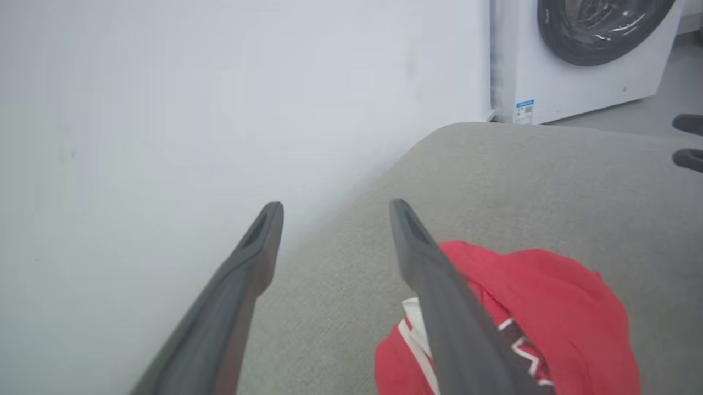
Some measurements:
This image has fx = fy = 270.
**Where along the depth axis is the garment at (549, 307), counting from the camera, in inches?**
7.3

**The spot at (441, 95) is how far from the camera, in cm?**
86.4

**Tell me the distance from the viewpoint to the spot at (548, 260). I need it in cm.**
23.8

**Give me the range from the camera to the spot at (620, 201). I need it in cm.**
32.9

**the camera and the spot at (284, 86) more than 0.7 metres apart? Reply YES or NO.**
NO

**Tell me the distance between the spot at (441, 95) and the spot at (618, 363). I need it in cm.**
83.1

